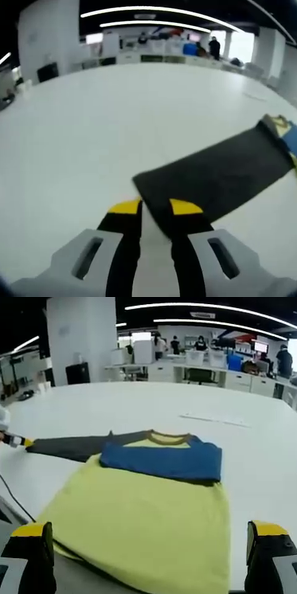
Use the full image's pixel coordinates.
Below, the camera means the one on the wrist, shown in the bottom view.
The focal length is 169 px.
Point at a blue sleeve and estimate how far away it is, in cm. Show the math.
Position in the image: (165, 462)
Edges: (102, 453), (221, 461)
Size in pixels = √((221 − 102)² + (461 − 453)²) = 119 px
Actual size ≈ 31.8 cm
Depth = focal length × actual size ÷ size in pixels = 169 × 31.8 ÷ 119 = 45.2 cm
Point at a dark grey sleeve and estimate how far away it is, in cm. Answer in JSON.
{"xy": [69, 446], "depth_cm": 50.6}
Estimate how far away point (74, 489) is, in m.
0.347
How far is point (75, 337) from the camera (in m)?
2.286
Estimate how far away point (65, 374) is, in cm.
270.4
